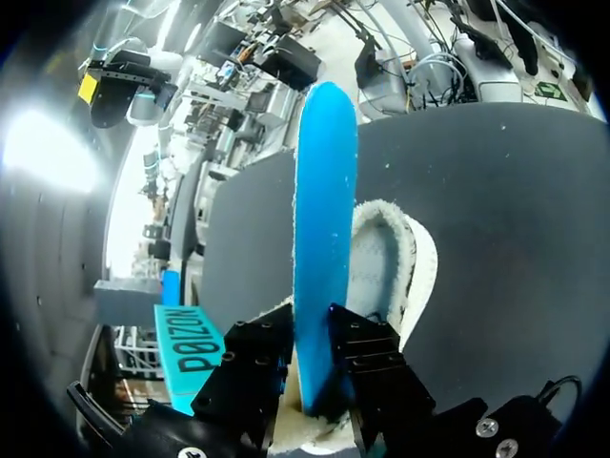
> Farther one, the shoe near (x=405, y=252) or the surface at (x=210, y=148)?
surface at (x=210, y=148)
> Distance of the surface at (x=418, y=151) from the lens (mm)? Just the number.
158
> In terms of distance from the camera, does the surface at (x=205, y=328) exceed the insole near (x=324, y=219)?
Yes
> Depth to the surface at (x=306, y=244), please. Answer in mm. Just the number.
99
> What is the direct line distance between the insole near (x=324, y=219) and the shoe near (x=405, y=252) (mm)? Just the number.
53
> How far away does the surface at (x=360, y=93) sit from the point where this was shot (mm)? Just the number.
758
